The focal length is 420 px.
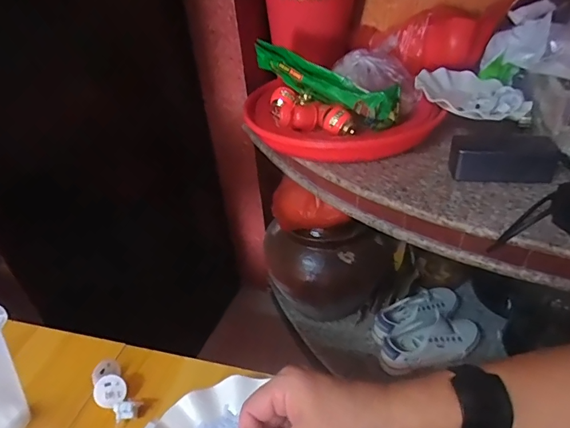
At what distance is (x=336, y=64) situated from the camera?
818 mm

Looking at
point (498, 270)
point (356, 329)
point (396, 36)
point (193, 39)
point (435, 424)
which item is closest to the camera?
point (435, 424)

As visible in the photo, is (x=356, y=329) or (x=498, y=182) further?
(x=356, y=329)

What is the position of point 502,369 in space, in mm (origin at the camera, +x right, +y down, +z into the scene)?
(168, 120, 321)

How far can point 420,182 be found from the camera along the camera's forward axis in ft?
2.017

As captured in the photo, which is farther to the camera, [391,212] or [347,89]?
[347,89]

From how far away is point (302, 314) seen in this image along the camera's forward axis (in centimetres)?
108.8

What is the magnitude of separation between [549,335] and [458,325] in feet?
0.665

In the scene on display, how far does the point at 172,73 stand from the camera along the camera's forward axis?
2.914ft

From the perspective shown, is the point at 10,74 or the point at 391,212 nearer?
the point at 391,212

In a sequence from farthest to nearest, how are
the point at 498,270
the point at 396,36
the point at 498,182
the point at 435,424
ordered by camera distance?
1. the point at 396,36
2. the point at 498,182
3. the point at 498,270
4. the point at 435,424

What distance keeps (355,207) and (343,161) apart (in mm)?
78

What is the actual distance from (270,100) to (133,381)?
520 mm

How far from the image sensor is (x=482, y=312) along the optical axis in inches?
42.37

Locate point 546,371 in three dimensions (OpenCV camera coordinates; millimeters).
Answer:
(194, 117, 310)

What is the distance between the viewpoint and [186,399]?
1.394ft

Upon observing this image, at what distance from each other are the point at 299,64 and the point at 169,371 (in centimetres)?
53.4

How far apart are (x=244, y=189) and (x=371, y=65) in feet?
1.527

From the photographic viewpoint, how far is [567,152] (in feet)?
1.920

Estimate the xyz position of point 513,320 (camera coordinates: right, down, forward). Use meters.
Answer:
(0.486, 0.227, 0.886)

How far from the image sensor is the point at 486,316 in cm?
106.8

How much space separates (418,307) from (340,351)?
21.6 cm

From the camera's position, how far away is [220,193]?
1.087 metres
